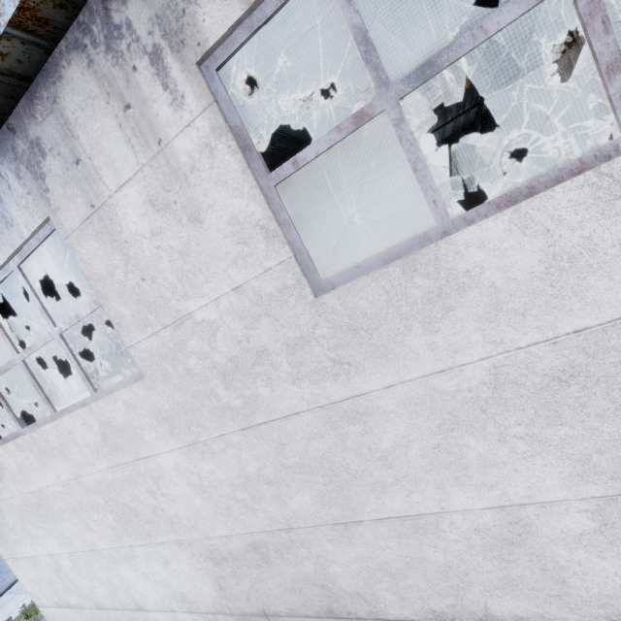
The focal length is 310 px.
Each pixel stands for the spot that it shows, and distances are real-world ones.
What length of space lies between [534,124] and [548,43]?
4.16 meters

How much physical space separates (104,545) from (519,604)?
19.5ft

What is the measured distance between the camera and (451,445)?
2.65 meters

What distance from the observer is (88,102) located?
9.43ft

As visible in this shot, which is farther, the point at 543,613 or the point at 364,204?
the point at 364,204

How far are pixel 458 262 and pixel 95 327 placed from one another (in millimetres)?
11369

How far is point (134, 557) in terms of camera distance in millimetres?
4934

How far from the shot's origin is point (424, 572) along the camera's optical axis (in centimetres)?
313

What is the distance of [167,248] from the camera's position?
305 centimetres

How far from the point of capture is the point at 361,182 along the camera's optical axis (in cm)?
1655

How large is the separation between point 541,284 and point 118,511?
6.10 m

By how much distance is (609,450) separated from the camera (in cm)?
226

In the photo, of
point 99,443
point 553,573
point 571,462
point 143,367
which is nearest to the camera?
point 571,462

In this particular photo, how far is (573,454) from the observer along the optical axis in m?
2.35

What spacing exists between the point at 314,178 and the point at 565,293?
12380 mm

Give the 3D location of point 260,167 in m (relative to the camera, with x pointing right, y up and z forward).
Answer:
(-0.42, 1.19, 2.58)

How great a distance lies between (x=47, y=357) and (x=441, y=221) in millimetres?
10746

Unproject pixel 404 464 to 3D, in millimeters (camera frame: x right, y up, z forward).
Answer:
(861, -1414, 2855)

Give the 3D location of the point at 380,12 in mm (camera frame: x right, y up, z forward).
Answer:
(1160, 4921, 5121)

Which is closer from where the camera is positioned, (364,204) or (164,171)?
(164,171)

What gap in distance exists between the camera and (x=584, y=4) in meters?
1.73

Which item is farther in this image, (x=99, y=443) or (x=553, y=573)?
(x=99, y=443)

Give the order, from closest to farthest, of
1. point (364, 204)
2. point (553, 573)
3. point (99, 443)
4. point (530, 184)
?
point (530, 184)
point (553, 573)
point (99, 443)
point (364, 204)
